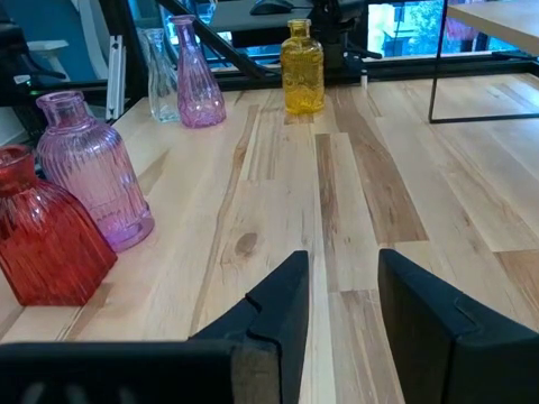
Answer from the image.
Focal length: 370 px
Prompt: Picture-wise, does getting the red vase at 54,256 to the ribbed pink vase at 82,149 require moving it down or up?
Response: up

Prompt: is the red vase at 54,256 to the right of the robot's gripper?
Response: no

Prompt: Judging by the photo, is the ribbed pink vase at 82,149 left of the gripper fingertips or right of them?
Response: left

